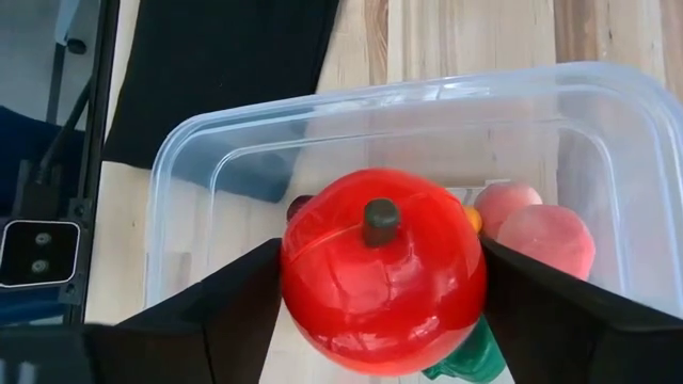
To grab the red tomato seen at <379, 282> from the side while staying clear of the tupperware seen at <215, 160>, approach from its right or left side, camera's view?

right

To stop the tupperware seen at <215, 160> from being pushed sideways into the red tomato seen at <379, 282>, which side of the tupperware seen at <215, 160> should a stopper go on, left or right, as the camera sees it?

right

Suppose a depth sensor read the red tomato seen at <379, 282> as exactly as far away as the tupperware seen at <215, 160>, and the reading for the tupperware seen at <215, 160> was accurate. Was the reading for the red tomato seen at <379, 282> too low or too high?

too high

